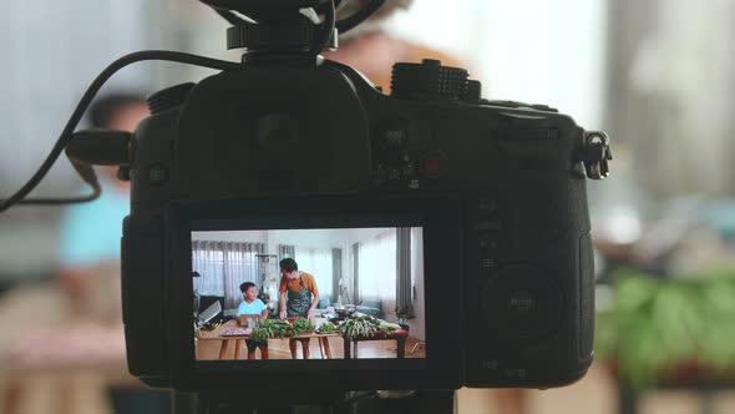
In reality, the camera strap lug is 0.01m wide.
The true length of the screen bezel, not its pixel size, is 0.08m.
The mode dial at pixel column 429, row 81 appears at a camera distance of 0.36m.
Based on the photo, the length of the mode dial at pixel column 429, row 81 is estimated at 0.02m.
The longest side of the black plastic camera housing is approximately 0.13m.
